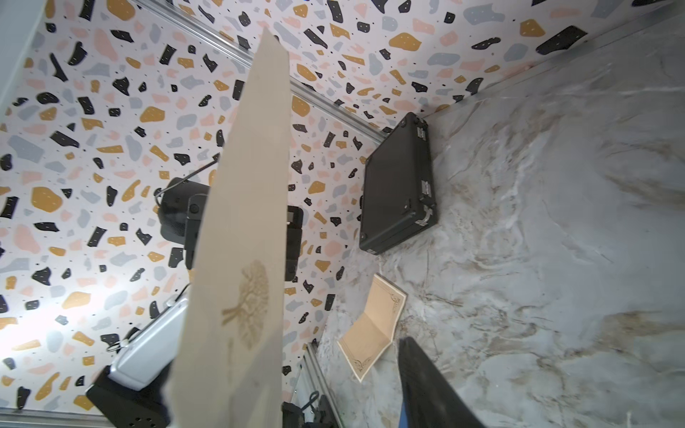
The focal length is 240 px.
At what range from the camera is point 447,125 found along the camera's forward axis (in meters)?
0.555

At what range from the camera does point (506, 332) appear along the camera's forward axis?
12.01 inches

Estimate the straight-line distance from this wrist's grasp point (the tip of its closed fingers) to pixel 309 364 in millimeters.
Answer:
790

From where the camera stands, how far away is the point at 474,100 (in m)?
0.507

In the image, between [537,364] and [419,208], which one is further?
[419,208]

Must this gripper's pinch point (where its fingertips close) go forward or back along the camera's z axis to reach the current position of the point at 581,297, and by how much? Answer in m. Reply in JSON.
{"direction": "forward", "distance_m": 0.159}

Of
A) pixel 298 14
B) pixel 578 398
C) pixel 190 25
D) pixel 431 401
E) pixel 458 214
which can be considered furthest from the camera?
pixel 190 25

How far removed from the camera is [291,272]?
8.84 inches

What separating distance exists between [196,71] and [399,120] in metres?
0.608

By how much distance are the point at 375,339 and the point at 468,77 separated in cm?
54.6

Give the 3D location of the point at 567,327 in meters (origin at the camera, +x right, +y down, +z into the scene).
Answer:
(0.245, 0.114, 0.255)

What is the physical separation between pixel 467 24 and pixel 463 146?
192 mm

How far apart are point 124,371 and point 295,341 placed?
1.856 ft

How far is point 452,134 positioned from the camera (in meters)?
0.528

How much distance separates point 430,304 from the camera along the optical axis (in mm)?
426

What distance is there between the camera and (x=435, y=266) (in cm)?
44.5

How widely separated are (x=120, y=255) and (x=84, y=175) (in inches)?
8.40

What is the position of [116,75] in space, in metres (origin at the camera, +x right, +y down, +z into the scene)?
(-0.583, -0.337, 0.631)

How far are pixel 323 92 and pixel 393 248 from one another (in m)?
0.499

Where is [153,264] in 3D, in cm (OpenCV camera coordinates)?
(-52.7, 13.8, 68.6)

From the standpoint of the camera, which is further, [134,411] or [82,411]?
[82,411]

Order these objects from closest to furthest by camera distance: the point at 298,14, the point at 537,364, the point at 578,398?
the point at 578,398, the point at 537,364, the point at 298,14

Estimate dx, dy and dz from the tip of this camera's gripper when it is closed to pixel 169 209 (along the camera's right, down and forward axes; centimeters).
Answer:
(-18.1, -5.4, 16.3)

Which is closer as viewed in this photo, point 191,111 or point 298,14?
point 298,14

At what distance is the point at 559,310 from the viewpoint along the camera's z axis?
0.873 feet

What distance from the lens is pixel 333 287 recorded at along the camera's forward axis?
2.807ft

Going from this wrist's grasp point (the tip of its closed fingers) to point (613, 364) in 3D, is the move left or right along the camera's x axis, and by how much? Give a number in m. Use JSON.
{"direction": "right", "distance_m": 0.251}
